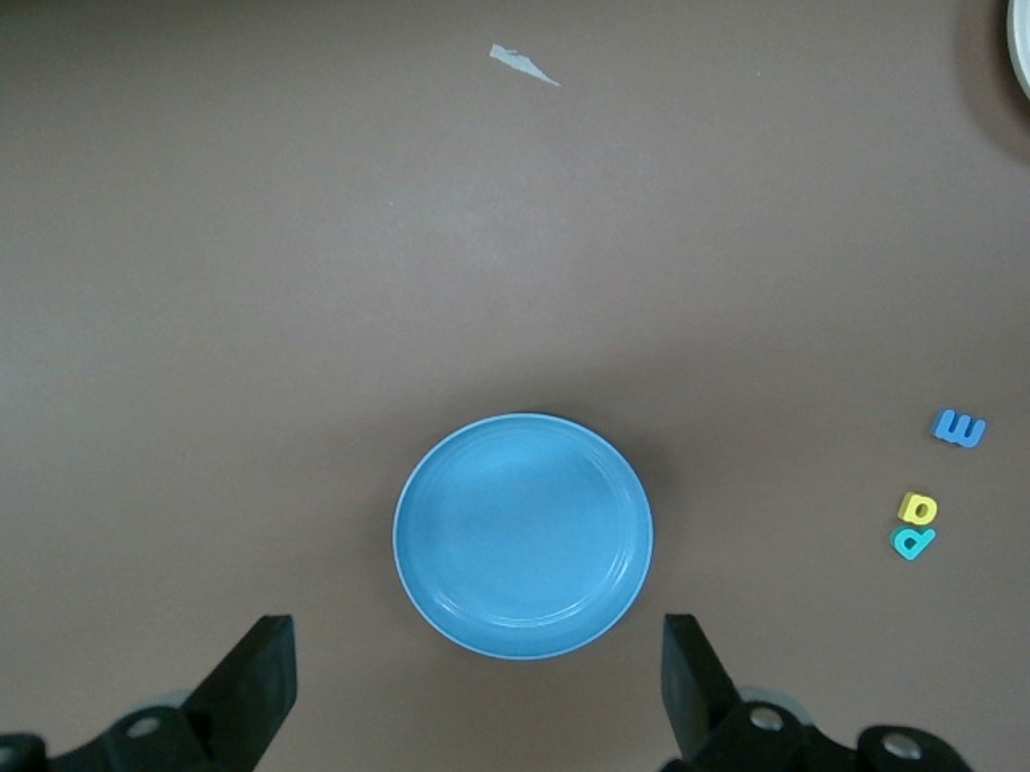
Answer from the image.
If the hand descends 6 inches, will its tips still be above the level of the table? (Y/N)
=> Y
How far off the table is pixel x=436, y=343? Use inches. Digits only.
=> 0.0
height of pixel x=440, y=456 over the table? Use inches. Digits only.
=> 0.6
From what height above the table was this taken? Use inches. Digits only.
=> 18.8
